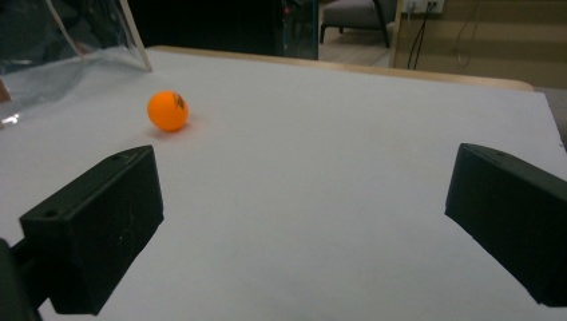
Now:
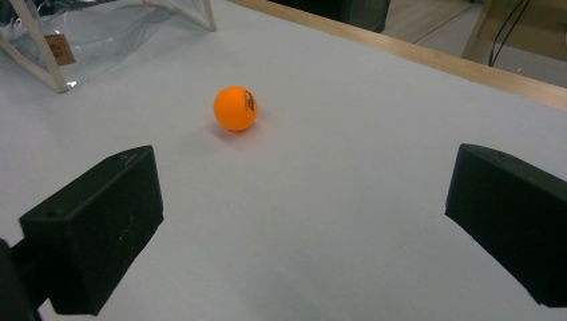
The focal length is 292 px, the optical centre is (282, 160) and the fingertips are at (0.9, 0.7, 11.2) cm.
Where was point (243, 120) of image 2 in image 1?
[175, 118]
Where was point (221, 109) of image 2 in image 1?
[153, 110]
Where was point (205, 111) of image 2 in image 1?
[142, 123]
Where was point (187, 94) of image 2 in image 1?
[125, 114]
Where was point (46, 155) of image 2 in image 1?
out of view
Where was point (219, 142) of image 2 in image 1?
[155, 141]
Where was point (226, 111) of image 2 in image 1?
[158, 112]
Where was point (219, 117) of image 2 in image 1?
[153, 118]
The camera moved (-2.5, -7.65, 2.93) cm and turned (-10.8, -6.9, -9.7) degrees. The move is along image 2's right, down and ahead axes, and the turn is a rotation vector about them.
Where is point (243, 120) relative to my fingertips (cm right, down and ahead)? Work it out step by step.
Match in image 1: (175, 118)
Lens distortion: small
With the camera's turn undone = (175, 118) rotated by (10.8, 6.9, 9.7) degrees = (222, 47)
Shift in y = 47 - 120 = -73 px
Pixels from centre = 47 - 160 = -113 px
Depth = (focal length * move down - pixels from centre * move ahead) / shift = (292 * (-7.65) - (-113) * 2.93) / (-73) = (-2233.8 - (-331.09)) / (-73) = -1902.71 / (-73) = 26.1 cm
Right of the camera = (x - centre x) * depth / focal length = (243 - 282) * 26.1 / 292 = -3.5 cm
Down from the camera = (y - centre y) * depth / focal length = (120 - 160) * 26.1 / 292 = -3.6 cm
Offset = (right, down, depth) - fingertips = (-3.5, -3.6, 26.1) - (0.9, 0.7, 11.2) = (-4.4, -4.3, 14.9) cm
Would the fingertips close on that exact spot? no
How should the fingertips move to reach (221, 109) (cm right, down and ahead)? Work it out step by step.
Match in image 1: (153, 110)
Lens distortion: small
With the camera's turn undone = (153, 110) rotated by (10.8, 6.9, 9.7) degrees = (202, 36)
Shift in y = 36 - 109 = -73 px
Pixels from centre = 36 - 160 = -124 px
Depth = (focal length * move down - pixels from centre * move ahead) / shift = (292 * (-7.65) - (-124) * 2.93) / (-73) = (-2233.8 - (-363.32)) / (-73) = -1870.48 / (-73) = 25.6 cm
Right of the camera = (x - centre x) * depth / focal length = (221 - 282) * 25.6 / 292 = -5.3 cm
Down from the camera = (y - centre y) * depth / focal length = (109 - 160) * 25.6 / 292 = -4.5 cm
Offset = (right, down, depth) - fingertips = (-5.3, -4.5, 25.6) - (0.9, 0.7, 11.2) = (-6.2, -5.2, 14.4) cm
Would the fingertips close on that exact spot? no
